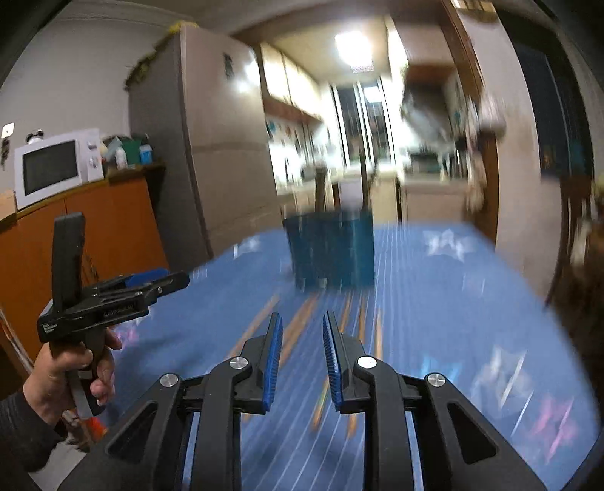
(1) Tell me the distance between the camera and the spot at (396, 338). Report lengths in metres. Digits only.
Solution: 0.26
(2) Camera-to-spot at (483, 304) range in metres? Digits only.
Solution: 0.27
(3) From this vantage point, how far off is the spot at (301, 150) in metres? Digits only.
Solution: 3.07
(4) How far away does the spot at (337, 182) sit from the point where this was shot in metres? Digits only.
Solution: 2.88
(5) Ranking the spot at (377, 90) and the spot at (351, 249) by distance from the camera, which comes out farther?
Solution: spot at (377, 90)
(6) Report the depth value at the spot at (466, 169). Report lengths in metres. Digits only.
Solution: 1.23
